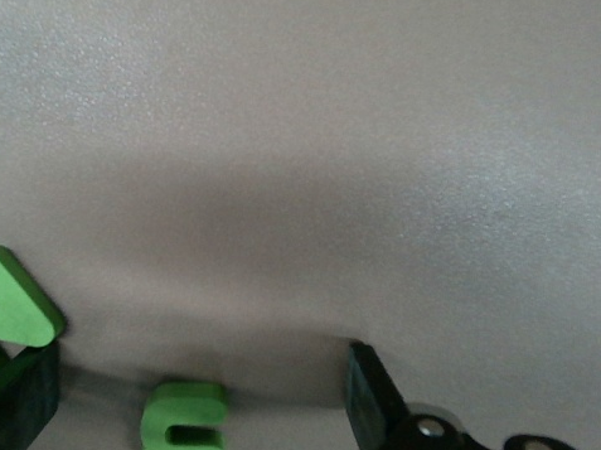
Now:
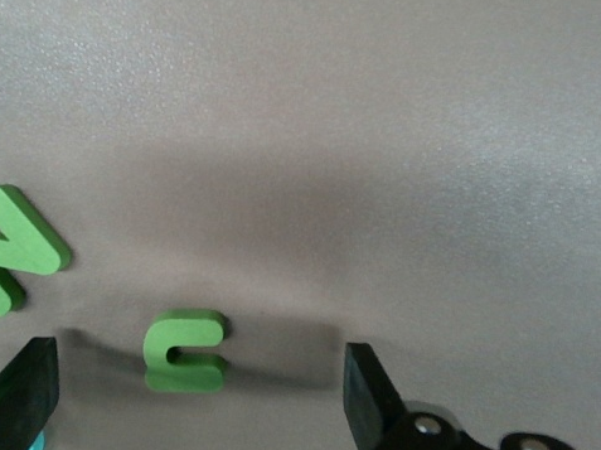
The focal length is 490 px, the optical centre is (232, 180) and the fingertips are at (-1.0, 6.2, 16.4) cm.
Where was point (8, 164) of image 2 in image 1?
out of view
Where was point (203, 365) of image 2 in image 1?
[204, 444]
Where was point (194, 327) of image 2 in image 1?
[196, 405]
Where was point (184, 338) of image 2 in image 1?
[184, 417]
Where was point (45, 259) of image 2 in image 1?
[38, 329]
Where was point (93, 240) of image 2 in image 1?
[89, 302]
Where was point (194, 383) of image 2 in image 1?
out of view
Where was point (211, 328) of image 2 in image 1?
[213, 406]
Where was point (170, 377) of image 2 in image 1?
out of view
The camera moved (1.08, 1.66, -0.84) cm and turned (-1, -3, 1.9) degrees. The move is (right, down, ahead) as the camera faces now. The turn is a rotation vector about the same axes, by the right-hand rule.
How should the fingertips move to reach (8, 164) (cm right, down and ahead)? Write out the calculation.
In image 1: out of view, so can't triangulate
Estimated depth: about 14.8 cm
Right of the camera = (x - centre x) * depth / focal length = (8 - 232) * 14.8 / 490 = -6.8 cm
Down from the camera = (y - centre y) * depth / focal length = (164 - 180) * 14.8 / 490 = -0.5 cm
Offset = (right, down, depth) - fingertips = (-6.8, -0.5, 14.8) - (-1.0, 6.2, 16.4) = (-5.8, -6.7, -1.6) cm
Between the fingers? no
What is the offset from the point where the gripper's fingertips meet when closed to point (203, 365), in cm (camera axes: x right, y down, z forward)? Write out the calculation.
In image 1: (204, 444)
Lens distortion: small
Corrected for the turn = (204, 444) rotated by (1, 3, -1.9) degrees = (238, 433)
Shift in y = 433 - 365 = 68 px
Pixels from centre = 433 - 180 = 253 px
Depth = (focal length * move down - pixels from centre * move ahead) / shift = (490 * 1.66 - 253 * (-0.84)) / 68 = (813.4 - (-212.52)) / 68 = 1025.92 / 68 = 15.1 cm
Right of the camera = (x - centre x) * depth / focal length = (203 - 232) * 15.1 / 490 = -0.9 cm
Down from the camera = (y - centre y) * depth / focal length = (365 - 180) * 15.1 / 490 = 5.7 cm
Offset = (right, down, depth) - fingertips = (-0.9, 5.7, 15.1) - (-1.0, 6.2, 16.4) = (0.1, -0.5, -1.3) cm
Between the fingers? yes
